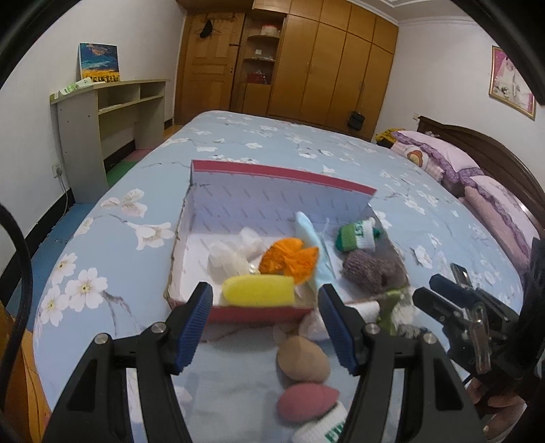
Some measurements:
Input: Range to the yellow sponge near (258, 290)?
1: 6.4 inches 2: 3.4 inches
Output: 1
Input: Range to the orange bow near (287, 261)?
1: 1.9 inches 2: 8.1 inches 3: 5.0 inches 4: 3.1 inches
Output: 2
Input: Range to the spot at (309, 298)?
1: 8.0 inches 2: 15.9 inches 3: 4.0 inches 4: 2.0 inches
Output: 1
Input: Range to the green-white sock roll near (357, 235)?
1: 10.9 inches 2: 19.2 inches
Output: 1
Input: Range to the red-edged cardboard box near (282, 177)?
1: 10.7 inches 2: 4.8 inches 3: 2.2 inches
Output: 1
Input: Range to the blue floral cover near (119, 239)?
1: 9.4 inches 2: 16.0 inches
Output: 1
